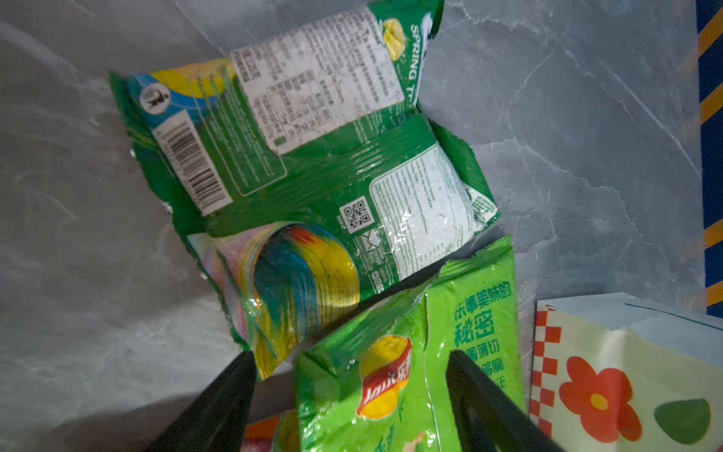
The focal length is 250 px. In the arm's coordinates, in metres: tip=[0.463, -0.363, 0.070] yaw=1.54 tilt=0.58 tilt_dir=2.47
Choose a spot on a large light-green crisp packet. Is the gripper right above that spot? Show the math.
Large light-green crisp packet: pixel (391, 372)
Spot straight below the gripper: (329, 336)
Gap right in the image ≈ 0.026 m
Gap up in the image ≈ -0.015 m
Image right, in the arm's axes = (cos(yaw), sin(yaw)) = (cos(1.54), sin(1.54)) = (0.031, 1.000)
Image up, in the arm's axes = (-sin(yaw), cos(yaw)) = (-1.000, 0.031)
Move = gap right · image right + gap up · image up = 0.026 · (0.031, 1.000) + (-0.015) · (-1.000, 0.031) = (0.016, 0.026) m
Goal = tip + move = (0.463, -0.363) + (0.016, 0.026) = (0.479, -0.337) m
Distance to move = √(0.016² + 0.026²) = 0.031 m
Lined up (within 0.02 m)? 0.031 ≥ 0.02, so no
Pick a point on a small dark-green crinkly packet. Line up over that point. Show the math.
Small dark-green crinkly packet: pixel (313, 156)
Spot straight below the gripper: (329, 336)
Gap right in the image ≈ -0.009 m
Gap up in the image ≈ 0.076 m
Image right, in the arm's axes = (cos(yaw), sin(yaw)) = (cos(1.54), sin(1.54)) = (0.031, 1.000)
Image up, in the arm's axes = (-sin(yaw), cos(yaw)) = (-1.000, 0.031)
Move = gap right · image right + gap up · image up = -0.009 · (0.031, 1.000) + 0.076 · (-1.000, 0.031) = (-0.076, -0.007) m
Goal = tip + move = (0.463, -0.363) + (-0.076, -0.007) = (0.387, -0.370) m
Distance to move = √((-0.076)² + (-0.007)²) = 0.076 m
Lined up already (within 0.02 m)? 0.076 ≥ 0.02, so no
